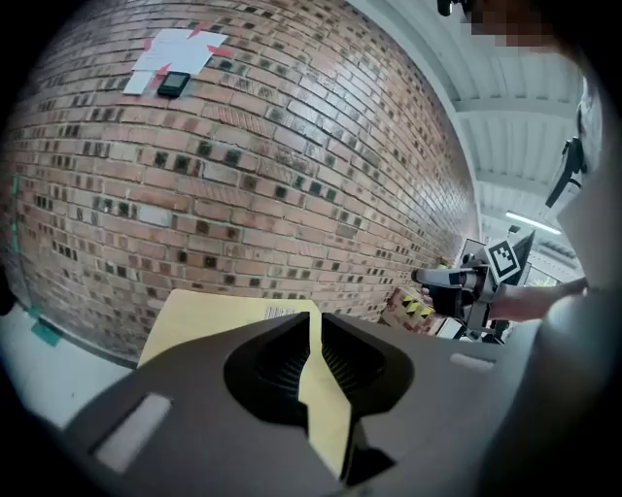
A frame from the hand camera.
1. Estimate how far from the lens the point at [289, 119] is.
Estimated at 0.405 m.
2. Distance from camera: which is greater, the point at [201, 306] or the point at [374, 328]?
That's the point at [201, 306].
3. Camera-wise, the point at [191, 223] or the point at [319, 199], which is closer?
The point at [191, 223].
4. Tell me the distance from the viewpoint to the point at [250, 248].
About 0.507 m from the camera.
